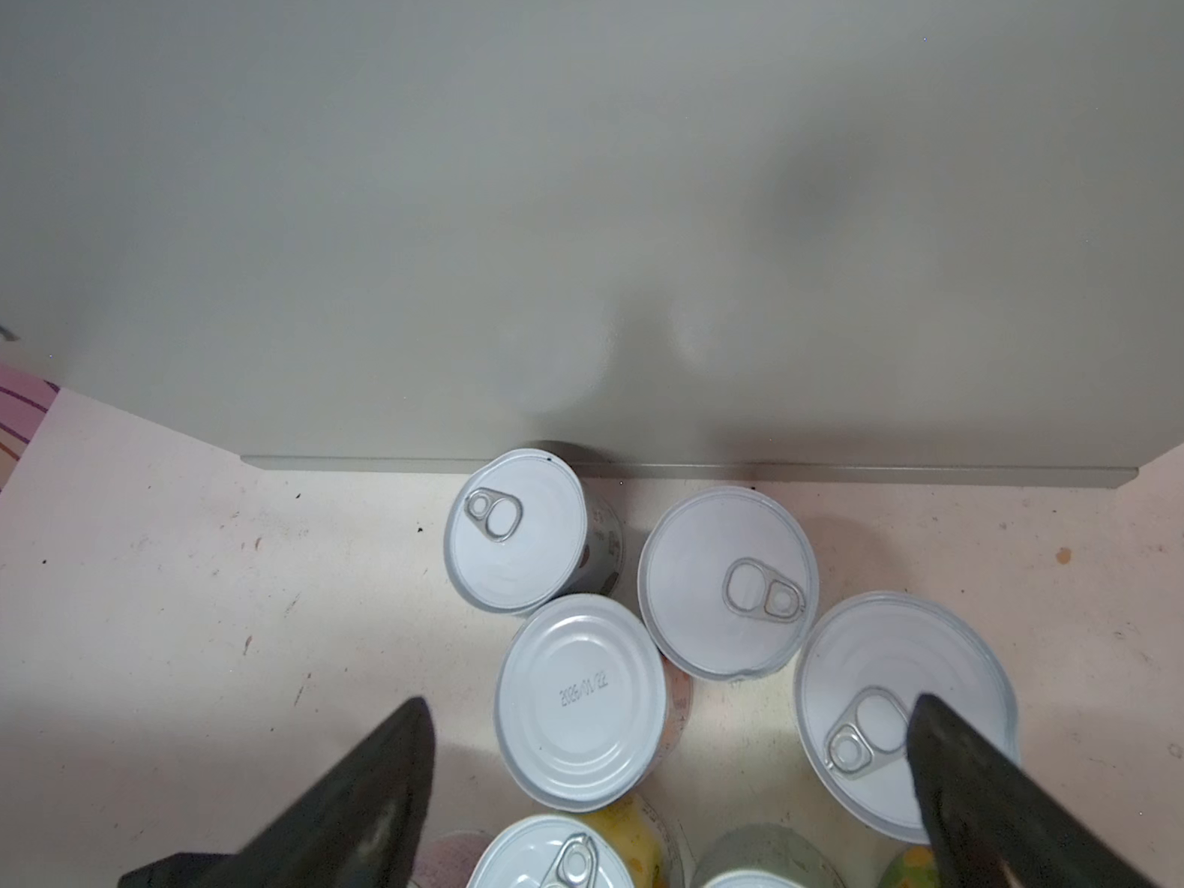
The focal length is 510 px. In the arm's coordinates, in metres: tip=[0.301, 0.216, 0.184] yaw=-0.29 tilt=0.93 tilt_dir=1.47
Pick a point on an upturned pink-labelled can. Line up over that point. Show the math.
Upturned pink-labelled can: at (581, 701)
Spot straight below the gripper: (744, 702)
Gap right in the image ~ -0.061 m
Gap up in the image ~ 0.002 m
Image right, in the arm's axes = (cos(yaw), sin(yaw)) = (cos(-0.29), sin(-0.29)) = (0.958, -0.286)
Image up, in the arm's axes = (-sin(yaw), cos(yaw)) = (0.286, 0.958)
Move = gap right * image right + gap up * image up = -0.061 * (0.958, -0.286) + 0.002 * (0.286, 0.958) = (-0.058, 0.019) m
Goal = tip + move = (0.301, 0.216) + (-0.058, 0.019) = (0.243, 0.235) m
Length of the move = sqrt((-0.058)**2 + 0.019**2) = 0.061 m
Already lined up (within 0.02 m)? 0.061 >= 0.02, so no
